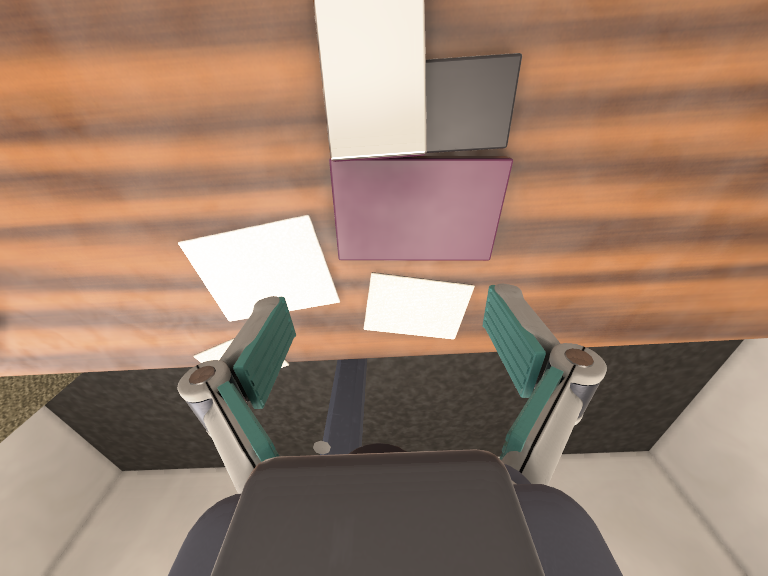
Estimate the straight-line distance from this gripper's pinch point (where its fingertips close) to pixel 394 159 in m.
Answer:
0.115

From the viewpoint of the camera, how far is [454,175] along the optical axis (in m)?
0.197

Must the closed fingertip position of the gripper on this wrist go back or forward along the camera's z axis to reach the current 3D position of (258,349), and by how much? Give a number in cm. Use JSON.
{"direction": "back", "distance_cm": 3.2}

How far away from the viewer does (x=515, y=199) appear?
22.1cm

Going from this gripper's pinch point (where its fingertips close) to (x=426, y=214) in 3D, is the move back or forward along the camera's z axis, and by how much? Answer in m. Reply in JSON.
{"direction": "forward", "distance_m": 0.076}

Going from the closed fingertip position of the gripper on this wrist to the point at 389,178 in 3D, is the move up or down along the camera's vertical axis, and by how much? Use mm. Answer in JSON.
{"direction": "up", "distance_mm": 90}

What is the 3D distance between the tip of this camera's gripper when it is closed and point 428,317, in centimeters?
15.3

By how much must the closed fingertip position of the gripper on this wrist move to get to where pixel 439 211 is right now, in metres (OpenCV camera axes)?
(0.041, -0.070, 0.074)

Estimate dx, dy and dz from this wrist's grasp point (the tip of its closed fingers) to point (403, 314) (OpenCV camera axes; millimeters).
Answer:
(18, 16, 143)

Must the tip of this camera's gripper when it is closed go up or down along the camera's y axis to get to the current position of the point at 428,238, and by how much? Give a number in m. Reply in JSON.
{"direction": "up", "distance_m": 0.051}

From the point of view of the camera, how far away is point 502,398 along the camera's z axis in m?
1.534

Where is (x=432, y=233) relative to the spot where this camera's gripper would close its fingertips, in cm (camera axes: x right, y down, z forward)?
(3.7, -5.5, 8.4)

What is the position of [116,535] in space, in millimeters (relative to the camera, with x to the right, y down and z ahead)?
(-1601, 1481, 1637)

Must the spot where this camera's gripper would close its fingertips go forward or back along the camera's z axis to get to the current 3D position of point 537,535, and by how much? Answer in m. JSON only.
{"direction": "back", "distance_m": 0.094}

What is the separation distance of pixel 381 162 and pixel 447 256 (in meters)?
0.091

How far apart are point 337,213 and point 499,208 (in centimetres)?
12.4

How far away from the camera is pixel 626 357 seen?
53.73 inches

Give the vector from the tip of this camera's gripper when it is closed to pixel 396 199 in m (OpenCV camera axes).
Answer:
(0.008, -0.077, 0.069)

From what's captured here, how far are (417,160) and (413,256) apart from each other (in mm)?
74

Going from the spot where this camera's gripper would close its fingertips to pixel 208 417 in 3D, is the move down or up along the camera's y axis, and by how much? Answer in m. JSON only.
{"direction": "down", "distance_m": 0.030}
